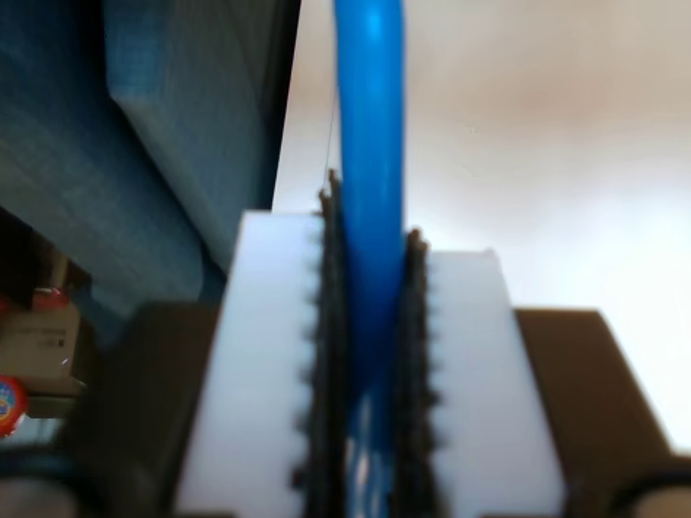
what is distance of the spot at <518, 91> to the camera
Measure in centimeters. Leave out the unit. 188
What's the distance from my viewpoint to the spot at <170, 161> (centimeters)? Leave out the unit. 130
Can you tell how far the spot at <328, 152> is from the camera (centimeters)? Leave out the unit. 185
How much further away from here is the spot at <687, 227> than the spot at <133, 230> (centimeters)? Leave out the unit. 37
